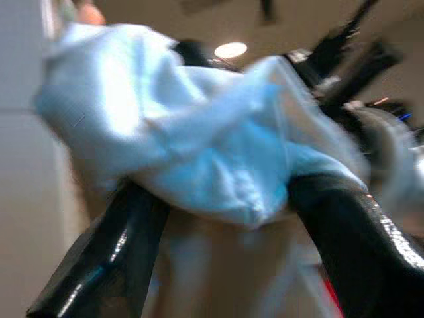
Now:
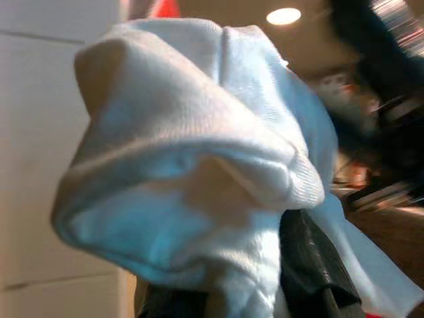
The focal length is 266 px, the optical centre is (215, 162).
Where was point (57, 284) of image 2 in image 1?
out of view
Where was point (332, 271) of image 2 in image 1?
on the gripper
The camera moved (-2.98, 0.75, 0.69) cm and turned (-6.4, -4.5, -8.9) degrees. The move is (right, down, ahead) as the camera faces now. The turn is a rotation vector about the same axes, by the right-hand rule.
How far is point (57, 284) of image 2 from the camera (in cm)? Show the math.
Same point in image 1: out of view, so can't triangulate
Depth ≈ 30.1 cm
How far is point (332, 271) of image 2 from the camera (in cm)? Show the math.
Same point in image 1: it moves with the camera, so can't triangulate
Depth ≈ 6.0 cm
